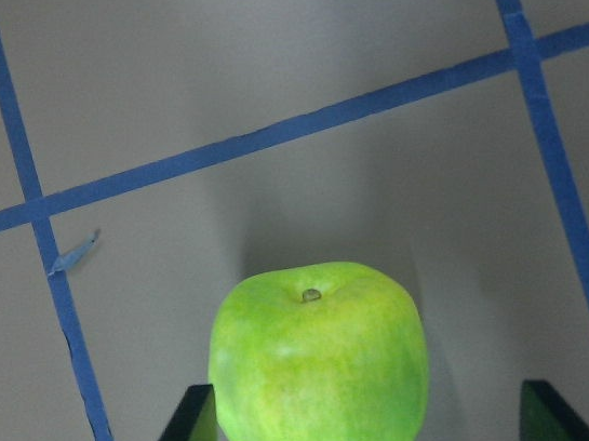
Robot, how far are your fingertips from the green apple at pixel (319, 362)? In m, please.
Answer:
0.017 meters
